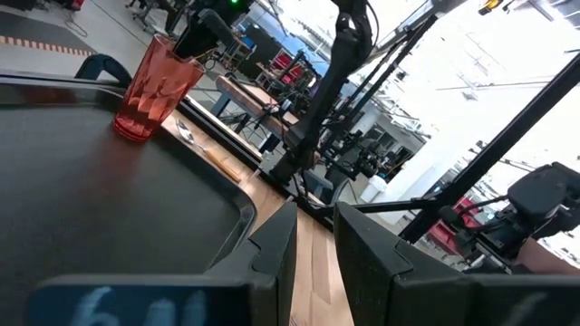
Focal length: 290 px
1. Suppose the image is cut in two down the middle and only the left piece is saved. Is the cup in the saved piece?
Yes
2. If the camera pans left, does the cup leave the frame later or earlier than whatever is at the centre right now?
Later
